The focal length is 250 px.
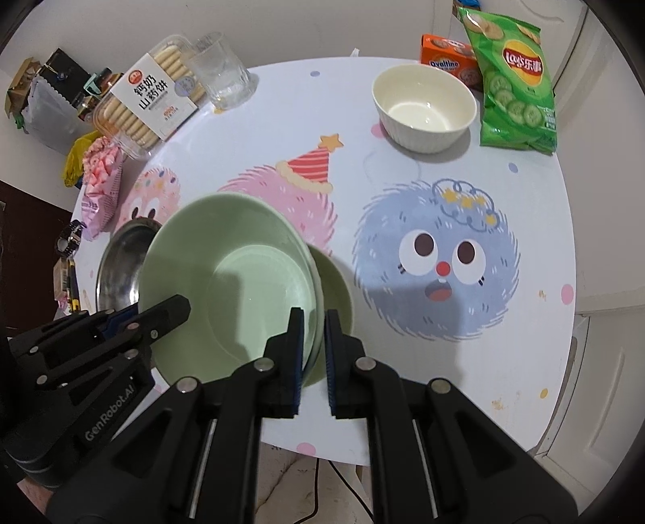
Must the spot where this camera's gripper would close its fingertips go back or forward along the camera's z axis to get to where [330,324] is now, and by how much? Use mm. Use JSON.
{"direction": "back", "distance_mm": 27}

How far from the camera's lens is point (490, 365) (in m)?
0.179

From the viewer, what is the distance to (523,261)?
190mm

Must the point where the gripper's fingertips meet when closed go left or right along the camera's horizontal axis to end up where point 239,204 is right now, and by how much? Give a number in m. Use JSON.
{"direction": "left", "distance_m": 0.040}

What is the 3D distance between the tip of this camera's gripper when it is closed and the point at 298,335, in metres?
0.035

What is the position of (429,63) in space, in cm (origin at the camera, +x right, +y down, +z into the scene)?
(16.1, -26.2, 23.7)

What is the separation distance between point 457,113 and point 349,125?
5.21 inches

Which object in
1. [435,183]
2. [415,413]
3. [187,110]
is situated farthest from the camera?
[187,110]

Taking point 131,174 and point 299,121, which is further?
point 131,174

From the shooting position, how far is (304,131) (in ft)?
0.925

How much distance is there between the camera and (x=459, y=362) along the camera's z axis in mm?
189

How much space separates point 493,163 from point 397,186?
13.0 cm

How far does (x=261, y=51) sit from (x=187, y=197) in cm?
91.2

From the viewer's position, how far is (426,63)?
240 mm

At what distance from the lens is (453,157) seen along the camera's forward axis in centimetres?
23.2

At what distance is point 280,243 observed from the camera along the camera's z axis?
0.152 m

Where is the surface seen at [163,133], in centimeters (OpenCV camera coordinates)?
(-25.3, -20.5, 33.2)

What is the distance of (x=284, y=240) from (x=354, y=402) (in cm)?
10.0

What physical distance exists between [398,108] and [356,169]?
11.0 cm

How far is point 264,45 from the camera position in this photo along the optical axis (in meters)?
0.739

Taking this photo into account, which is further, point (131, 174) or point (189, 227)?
point (131, 174)

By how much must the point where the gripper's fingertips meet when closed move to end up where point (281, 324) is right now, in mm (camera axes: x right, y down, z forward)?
(-21, 9, 25)

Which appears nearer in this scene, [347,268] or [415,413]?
[415,413]

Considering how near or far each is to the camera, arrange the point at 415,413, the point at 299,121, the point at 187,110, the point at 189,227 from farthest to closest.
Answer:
the point at 187,110 → the point at 299,121 → the point at 189,227 → the point at 415,413

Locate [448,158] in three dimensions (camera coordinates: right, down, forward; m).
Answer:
(0.154, -0.107, 0.233)

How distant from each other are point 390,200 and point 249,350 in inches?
7.48

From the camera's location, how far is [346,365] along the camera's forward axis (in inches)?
3.16
